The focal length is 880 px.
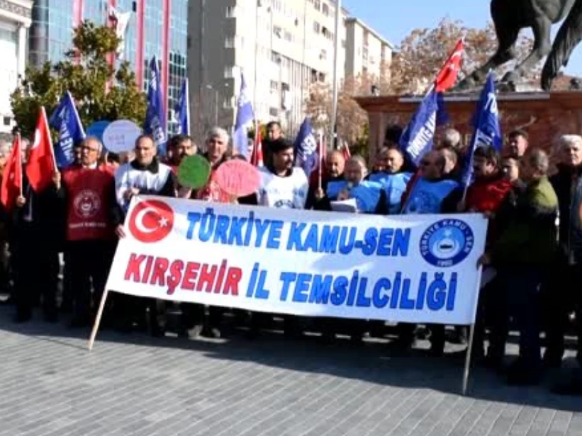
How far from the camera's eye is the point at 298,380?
7.26m

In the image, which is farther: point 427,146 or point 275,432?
point 427,146

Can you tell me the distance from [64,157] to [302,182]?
3.55 meters

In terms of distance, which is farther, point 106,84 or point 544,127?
point 106,84

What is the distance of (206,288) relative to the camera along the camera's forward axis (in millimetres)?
8296

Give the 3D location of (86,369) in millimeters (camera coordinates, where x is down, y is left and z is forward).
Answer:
(1265, 1704, 7354)

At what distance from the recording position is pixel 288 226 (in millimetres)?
8180

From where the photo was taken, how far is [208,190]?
8912mm

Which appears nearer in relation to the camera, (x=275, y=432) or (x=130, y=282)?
(x=275, y=432)

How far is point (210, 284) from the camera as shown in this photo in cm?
830

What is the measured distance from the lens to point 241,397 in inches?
261

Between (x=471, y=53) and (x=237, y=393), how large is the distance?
30879mm

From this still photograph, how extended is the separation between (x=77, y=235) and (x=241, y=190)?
2004 millimetres

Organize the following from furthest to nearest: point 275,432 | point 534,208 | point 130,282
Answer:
point 130,282, point 534,208, point 275,432

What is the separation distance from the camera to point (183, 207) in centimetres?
851

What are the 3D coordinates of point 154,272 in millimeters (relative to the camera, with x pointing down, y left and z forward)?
(526, 1302, 8463)

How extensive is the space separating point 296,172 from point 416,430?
3659 mm

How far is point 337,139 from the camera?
53964mm

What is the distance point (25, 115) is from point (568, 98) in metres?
18.9

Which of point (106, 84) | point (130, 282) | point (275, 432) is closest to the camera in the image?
point (275, 432)

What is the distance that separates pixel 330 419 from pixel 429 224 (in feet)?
7.45

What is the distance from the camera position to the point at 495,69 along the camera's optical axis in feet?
38.1

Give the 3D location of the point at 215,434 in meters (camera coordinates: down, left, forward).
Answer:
(1.39, 0.49, 5.66)
